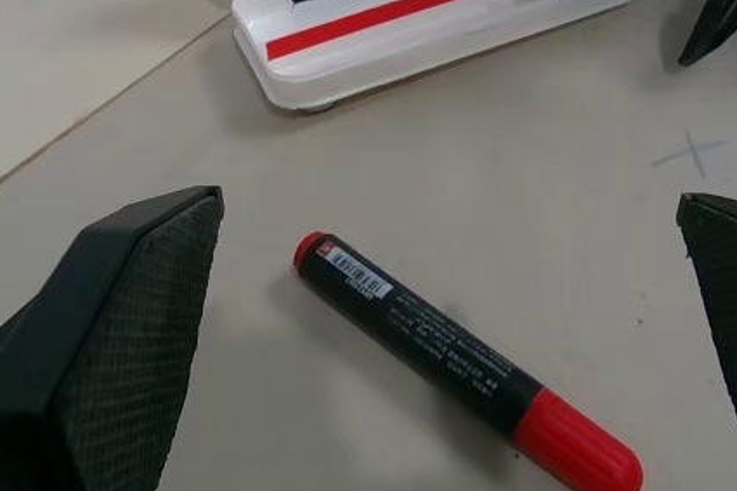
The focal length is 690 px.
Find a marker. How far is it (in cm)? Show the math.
Pixel: (543, 427)
Endpoints: (451, 392), (486, 345)
Size in the image = sqrt((486 - 451)^2 + (392 - 345)^2) = 59 px
Physical size: about 1.6 cm
Depth = focal length * physical size / size in the image = 690 * 1.6 / 59 = 18.7 cm
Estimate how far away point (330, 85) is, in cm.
29.1
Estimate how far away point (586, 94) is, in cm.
28.9
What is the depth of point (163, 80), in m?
0.323
